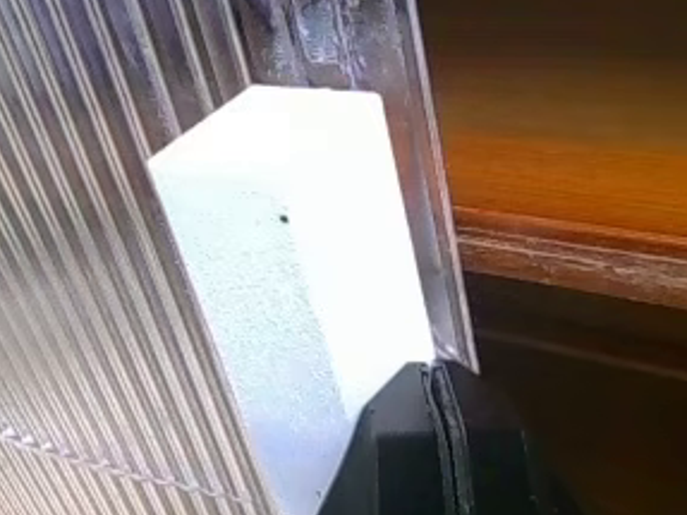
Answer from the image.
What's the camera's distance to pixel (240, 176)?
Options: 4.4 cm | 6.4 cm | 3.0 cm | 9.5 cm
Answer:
9.5 cm
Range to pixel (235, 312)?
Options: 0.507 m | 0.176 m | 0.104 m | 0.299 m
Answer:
0.104 m
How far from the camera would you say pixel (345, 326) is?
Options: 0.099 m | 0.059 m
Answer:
0.099 m
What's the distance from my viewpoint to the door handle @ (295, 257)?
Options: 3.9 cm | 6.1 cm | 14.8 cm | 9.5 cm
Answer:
9.5 cm
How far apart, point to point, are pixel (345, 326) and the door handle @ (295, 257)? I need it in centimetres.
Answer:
1.0 cm
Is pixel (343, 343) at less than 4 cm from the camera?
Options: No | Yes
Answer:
No
